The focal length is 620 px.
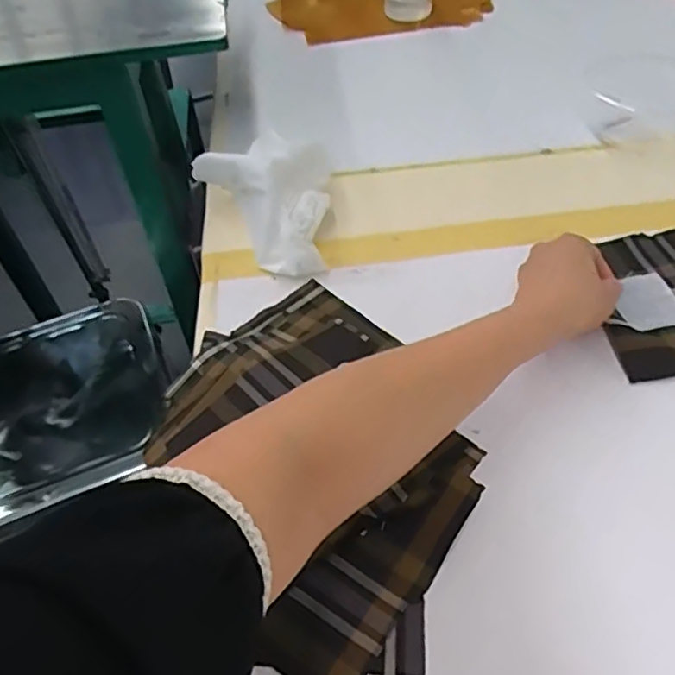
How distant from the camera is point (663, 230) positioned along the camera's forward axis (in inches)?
22.28

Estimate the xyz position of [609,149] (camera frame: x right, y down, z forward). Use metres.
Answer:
(0.279, -0.192, 0.639)

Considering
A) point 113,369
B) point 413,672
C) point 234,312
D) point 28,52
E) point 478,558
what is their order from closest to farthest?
point 413,672 < point 478,558 < point 234,312 < point 28,52 < point 113,369

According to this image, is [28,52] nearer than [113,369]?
Yes

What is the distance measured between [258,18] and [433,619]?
844 millimetres

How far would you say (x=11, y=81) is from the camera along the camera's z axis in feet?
2.04

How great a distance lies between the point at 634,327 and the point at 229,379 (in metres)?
0.32

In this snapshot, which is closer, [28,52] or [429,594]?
[429,594]

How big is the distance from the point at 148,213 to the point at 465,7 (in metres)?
0.56

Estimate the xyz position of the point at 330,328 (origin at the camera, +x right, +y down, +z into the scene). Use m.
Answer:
(-0.006, -0.007, 0.502)

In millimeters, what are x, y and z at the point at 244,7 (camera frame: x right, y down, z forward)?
(-138, -492, 931)

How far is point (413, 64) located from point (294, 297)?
44.8 centimetres

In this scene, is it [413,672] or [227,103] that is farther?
[227,103]

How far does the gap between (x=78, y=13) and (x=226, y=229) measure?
30.6 centimetres

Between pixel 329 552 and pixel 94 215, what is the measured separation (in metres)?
1.00

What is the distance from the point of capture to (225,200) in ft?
2.14

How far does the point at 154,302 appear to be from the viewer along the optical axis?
1.41 meters

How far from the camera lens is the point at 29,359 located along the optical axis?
833 millimetres

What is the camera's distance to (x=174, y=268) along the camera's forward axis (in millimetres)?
828

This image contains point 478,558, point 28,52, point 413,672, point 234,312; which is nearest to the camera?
point 413,672

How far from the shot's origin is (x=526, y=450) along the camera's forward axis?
0.43 meters

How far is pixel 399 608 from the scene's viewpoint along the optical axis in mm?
366

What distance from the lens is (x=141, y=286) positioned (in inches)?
53.73
